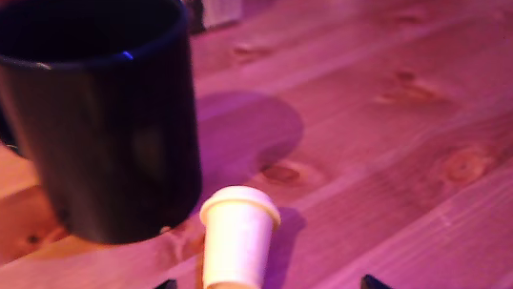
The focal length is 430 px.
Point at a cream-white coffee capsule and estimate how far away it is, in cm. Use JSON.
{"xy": [235, 243], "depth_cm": 17.7}
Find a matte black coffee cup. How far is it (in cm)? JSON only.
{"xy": [93, 105], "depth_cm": 15.7}
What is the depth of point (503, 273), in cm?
20.2
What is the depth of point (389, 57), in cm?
34.8
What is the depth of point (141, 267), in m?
0.200
